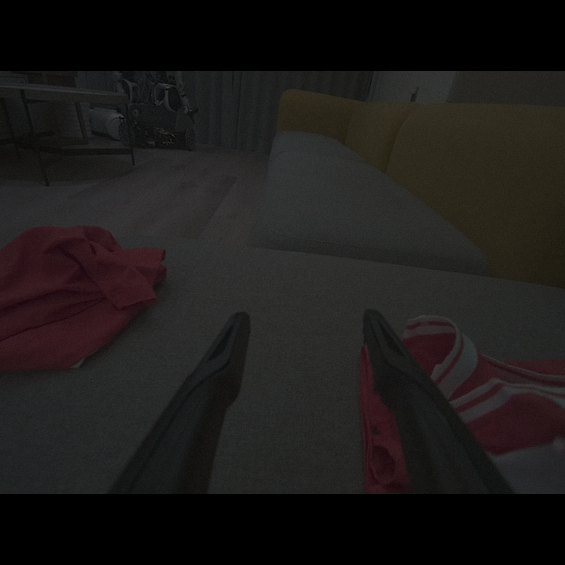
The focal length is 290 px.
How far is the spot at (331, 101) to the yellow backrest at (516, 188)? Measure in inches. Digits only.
92.1
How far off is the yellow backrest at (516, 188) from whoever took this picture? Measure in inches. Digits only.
24.9
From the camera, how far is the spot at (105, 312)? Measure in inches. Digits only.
10.0
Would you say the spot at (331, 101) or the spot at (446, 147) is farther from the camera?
spot at (331, 101)
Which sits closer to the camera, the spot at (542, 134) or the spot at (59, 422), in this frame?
spot at (59, 422)
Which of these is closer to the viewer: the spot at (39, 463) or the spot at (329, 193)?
spot at (39, 463)
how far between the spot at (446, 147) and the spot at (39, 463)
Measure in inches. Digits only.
47.3
